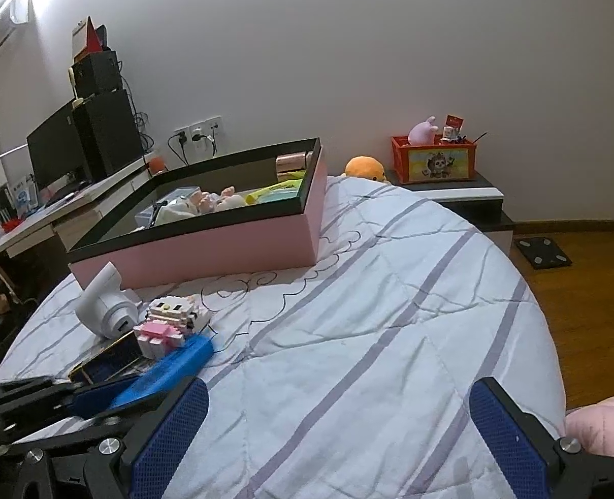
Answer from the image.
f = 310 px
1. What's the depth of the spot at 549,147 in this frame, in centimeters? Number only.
117.9
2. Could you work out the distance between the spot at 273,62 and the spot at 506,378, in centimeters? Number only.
137.5
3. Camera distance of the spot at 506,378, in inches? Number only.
4.9
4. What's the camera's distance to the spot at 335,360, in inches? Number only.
6.4
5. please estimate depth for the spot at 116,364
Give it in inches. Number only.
7.2
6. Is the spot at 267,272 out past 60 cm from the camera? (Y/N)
N
